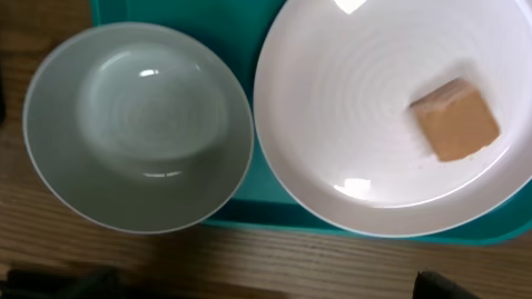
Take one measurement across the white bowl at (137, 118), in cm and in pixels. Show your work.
Physical size ≈ 11.8 cm
Edges: (138, 23), (138, 232)
Size in pixels = 232 − 23 = 209 px
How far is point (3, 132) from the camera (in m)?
0.265
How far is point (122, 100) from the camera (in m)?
0.227
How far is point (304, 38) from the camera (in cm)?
21.7
